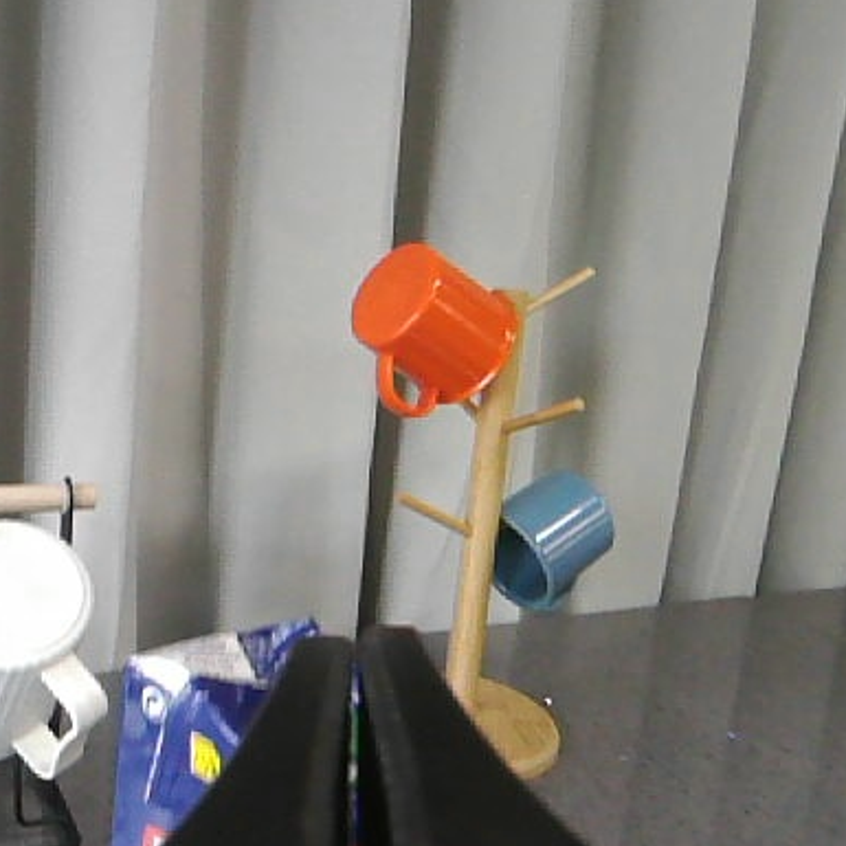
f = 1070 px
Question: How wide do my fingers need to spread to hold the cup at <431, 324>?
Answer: approximately 88 millimetres

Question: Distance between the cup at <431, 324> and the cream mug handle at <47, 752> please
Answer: approximately 283 millimetres

